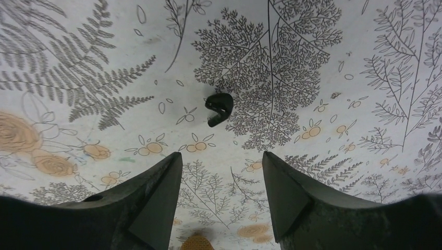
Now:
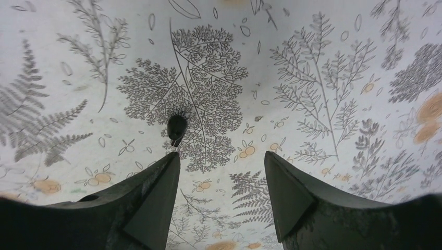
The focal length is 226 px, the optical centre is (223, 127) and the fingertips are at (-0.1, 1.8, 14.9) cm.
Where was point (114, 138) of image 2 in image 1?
[175, 104]
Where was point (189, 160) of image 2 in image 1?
[249, 136]
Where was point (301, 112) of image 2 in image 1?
[384, 92]
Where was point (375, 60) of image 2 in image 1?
out of view
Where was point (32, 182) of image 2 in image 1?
[83, 146]
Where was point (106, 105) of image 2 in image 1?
[175, 64]
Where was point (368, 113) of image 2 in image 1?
out of view
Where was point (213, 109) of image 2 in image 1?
[291, 80]
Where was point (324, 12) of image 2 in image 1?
out of view
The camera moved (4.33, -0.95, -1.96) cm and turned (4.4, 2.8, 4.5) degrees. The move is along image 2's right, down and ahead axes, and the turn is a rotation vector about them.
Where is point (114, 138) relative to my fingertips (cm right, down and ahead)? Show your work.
Match in image 1: (175, 104)
Lens distortion: small
With the camera's turn undone = (175, 104) rotated by (-4.4, -2.8, -4.5) degrees = (163, 126)
Shift in x = 163 − 114 = 49 px
Pixels from centre = 163 − 223 = -60 px
Depth = (focal length × move right − pixels from centre × move ahead) ÷ shift = (226 × 4.33 − (-60) × (-1.96)) ÷ 49 = (978.58 − 117.6) ÷ 49 = 860.98 ÷ 49 = 17.6 cm
Right of the camera = (x − centre x) × depth ÷ focal length = (114 − 223) × 17.6 ÷ 226 = -8.5 cm
Down from the camera = (y − centre y) × depth ÷ focal length = (138 − 127) × 17.6 ÷ 226 = 0.9 cm
Offset = (right, down, depth) − fingertips = (-8.5, 0.9, 17.6) − (-0.1, 1.8, 14.9) = (-8.4, -0.9, 2.7) cm
If I closed now, would that point be between the fingertips? no
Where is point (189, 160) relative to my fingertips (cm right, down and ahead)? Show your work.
Match in image 1: (249, 136)
Lens distortion: small
With the camera's turn undone = (249, 136) rotated by (-4.4, -2.8, -4.5) degrees = (239, 152)
Shift in x = 239 − 189 = 50 px
Pixels from centre = 239 − 223 = 16 px
Depth = (focal length × move right − pixels from centre × move ahead) ÷ shift = (226 × 4.33 − 16 × (-1.96)) ÷ 50 = (978.58 − (-31.36)) ÷ 50 = 1009.94 ÷ 50 = 20.2 cm
Right of the camera = (x − centre x) × depth ÷ focal length = (189 − 223) × 20.2 ÷ 226 = -3.0 cm
Down from the camera = (y − centre y) × depth ÷ focal length = (160 − 127) × 20.2 ÷ 226 = 2.9 cm
Offset = (right, down, depth) − fingertips = (-3.0, 2.9, 20.2) − (-0.1, 1.8, 14.9) = (-2.9, 1.1, 5.3) cm
If I closed now, would that point be between the fingertips? no
